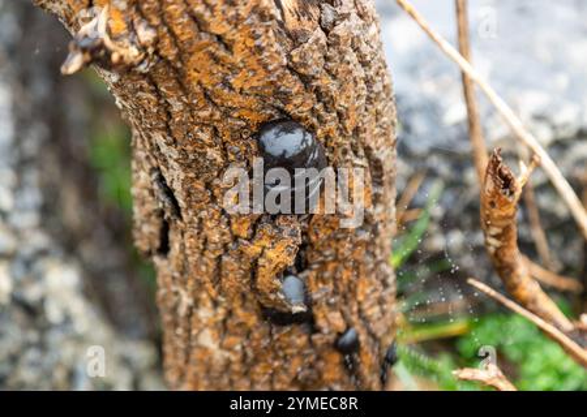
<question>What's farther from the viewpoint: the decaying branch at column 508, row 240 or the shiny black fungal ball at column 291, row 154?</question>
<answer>decaying branch</answer>
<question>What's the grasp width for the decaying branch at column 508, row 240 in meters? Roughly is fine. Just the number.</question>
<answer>0.01</answer>
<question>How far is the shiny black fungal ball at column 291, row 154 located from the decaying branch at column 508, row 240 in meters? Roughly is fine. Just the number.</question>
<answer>0.10</answer>
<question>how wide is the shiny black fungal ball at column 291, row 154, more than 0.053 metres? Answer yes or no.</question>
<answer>no</answer>
